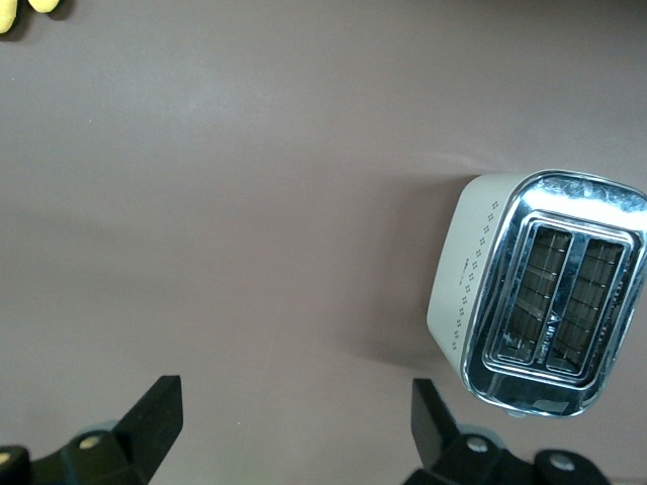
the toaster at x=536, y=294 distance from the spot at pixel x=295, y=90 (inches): 15
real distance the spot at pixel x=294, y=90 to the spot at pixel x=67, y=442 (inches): 25
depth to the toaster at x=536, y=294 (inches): 16
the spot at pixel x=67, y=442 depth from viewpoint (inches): 24
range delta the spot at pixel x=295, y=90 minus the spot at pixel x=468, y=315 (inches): 5
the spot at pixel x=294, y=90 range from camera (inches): 21
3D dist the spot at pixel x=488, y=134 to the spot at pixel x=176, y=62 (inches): 17
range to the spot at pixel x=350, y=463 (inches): 24
